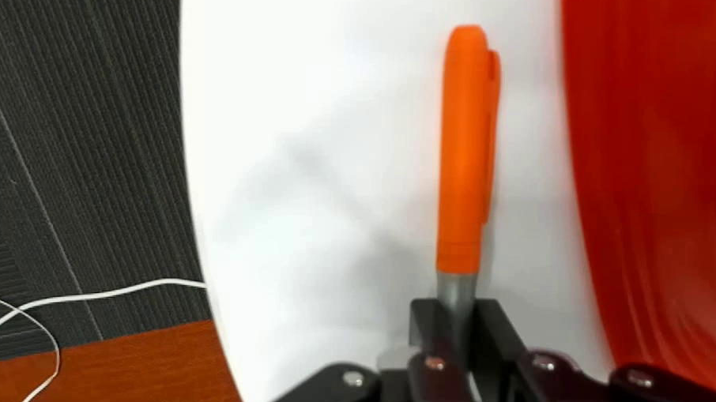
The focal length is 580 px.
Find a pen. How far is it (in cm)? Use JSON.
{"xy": [463, 154], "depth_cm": 14.9}
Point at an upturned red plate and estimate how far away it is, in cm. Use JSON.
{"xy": [706, 186], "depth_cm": 16.9}
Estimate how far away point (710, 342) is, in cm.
18.9
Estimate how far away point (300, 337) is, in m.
0.200
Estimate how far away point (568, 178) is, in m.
0.175
